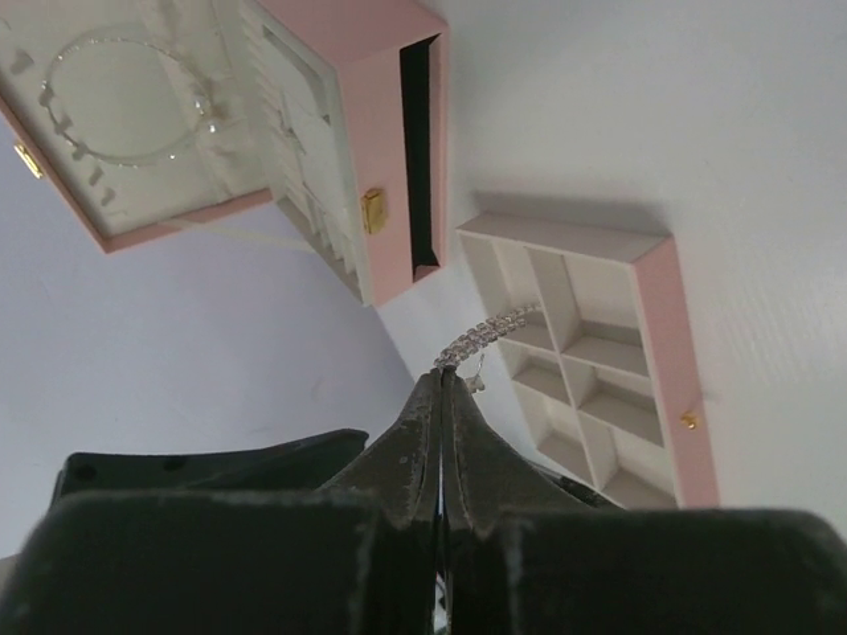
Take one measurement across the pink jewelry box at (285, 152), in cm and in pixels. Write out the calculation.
Real span ~ 32.3 cm
Endpoints: (17, 152), (445, 152)
Apparent span = 445 - 17 = 428 px
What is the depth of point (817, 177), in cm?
20.9
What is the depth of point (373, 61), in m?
0.325
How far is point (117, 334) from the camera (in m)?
0.705
